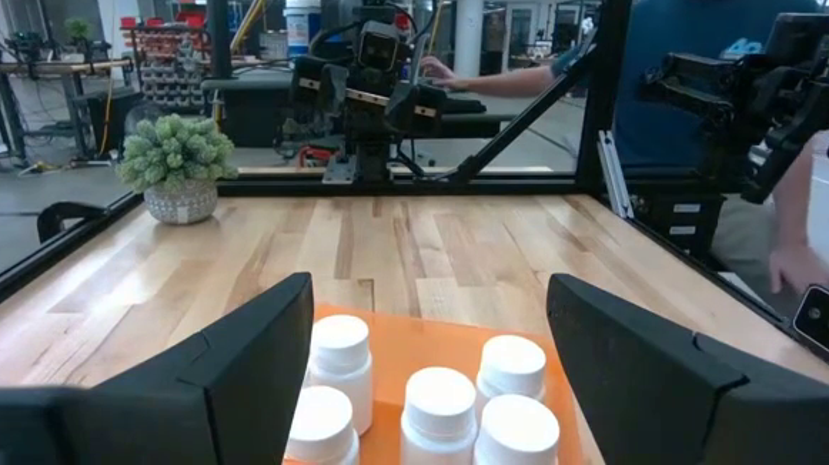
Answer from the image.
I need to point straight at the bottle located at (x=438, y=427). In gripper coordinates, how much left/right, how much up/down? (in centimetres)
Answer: Move the gripper 1.3 centimetres right and 12.0 centimetres down.
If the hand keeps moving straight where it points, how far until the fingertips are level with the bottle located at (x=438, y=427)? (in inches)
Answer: Approx. 3.1 inches.
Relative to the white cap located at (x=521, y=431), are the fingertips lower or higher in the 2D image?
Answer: The fingertips are higher in the 2D image.
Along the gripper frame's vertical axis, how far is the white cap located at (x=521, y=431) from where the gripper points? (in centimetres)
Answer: You'd move 11.3 centimetres down.
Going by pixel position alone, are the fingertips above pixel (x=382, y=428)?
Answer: Yes.
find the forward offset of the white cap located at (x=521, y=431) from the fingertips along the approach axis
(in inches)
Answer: Around 2.7 inches to go.
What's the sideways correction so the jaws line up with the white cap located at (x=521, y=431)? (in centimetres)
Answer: About 5.0 centimetres right.
